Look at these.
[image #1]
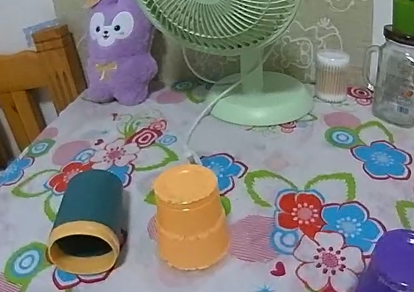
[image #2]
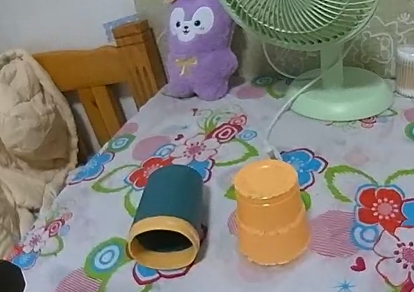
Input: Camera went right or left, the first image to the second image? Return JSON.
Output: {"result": "left"}
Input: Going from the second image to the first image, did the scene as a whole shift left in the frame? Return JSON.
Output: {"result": "yes"}
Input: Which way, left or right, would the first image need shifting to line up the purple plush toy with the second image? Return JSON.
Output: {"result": "right"}
